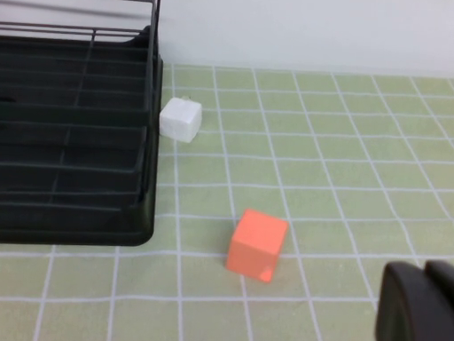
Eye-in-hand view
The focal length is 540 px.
The estimated depth of the green checked tablecloth at (350, 136) from the camera is 54cm.
Edge to edge, the orange cube at (258, 244) spans 4cm.
Of the small white cube at (180, 119) and the orange cube at (258, 244), the lower depth value goes to the orange cube.
